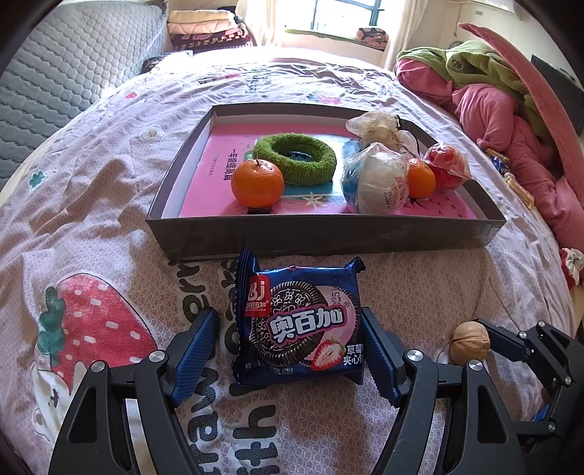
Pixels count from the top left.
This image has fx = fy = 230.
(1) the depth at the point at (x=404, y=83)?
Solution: 655 millimeters
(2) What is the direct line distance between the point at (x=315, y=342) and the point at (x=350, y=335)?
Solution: 17 millimeters
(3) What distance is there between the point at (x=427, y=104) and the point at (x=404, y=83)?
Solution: 191 millimeters
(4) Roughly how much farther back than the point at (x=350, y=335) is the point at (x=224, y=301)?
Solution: 23 millimeters
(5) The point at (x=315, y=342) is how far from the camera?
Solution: 93 millimeters
